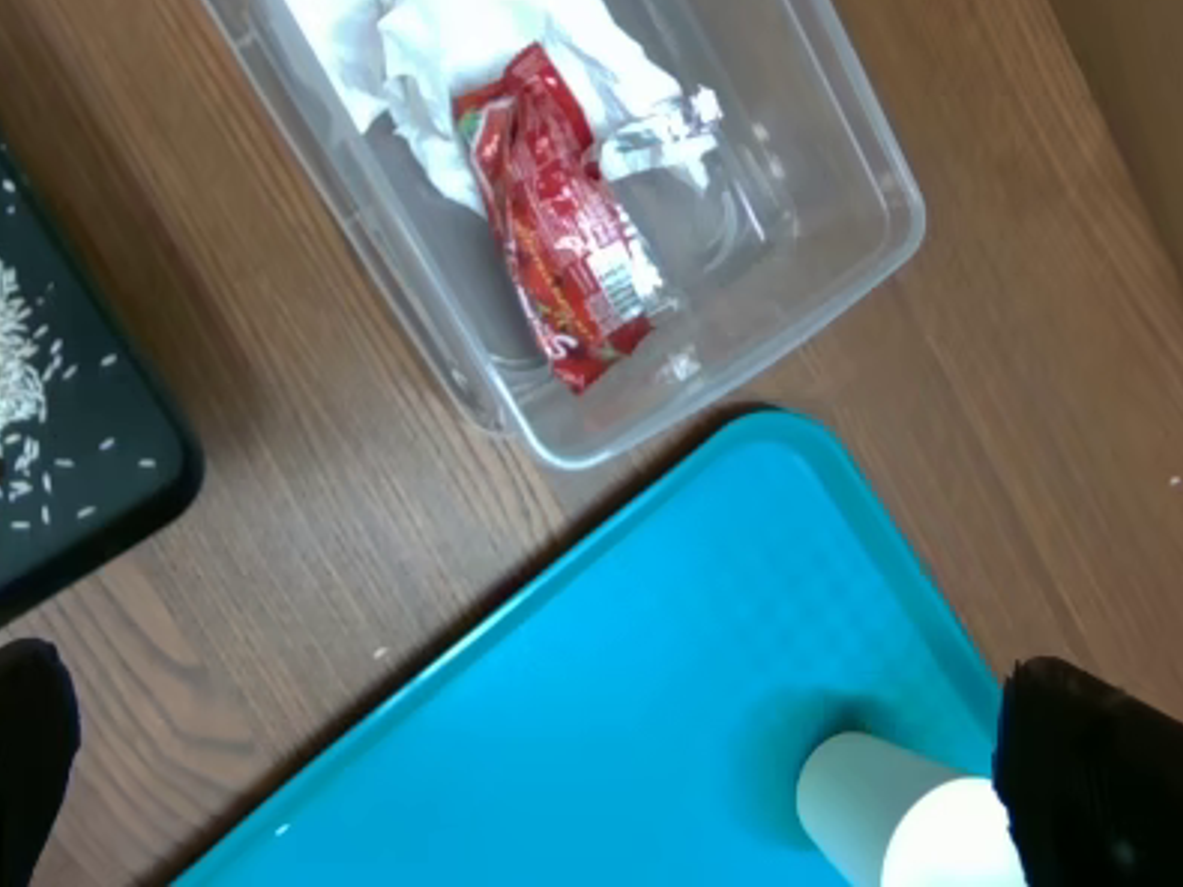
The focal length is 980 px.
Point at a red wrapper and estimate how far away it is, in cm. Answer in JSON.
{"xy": [585, 274], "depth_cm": 41.1}
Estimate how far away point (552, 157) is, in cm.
39.2
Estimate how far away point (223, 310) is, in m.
0.40
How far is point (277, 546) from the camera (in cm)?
40.6
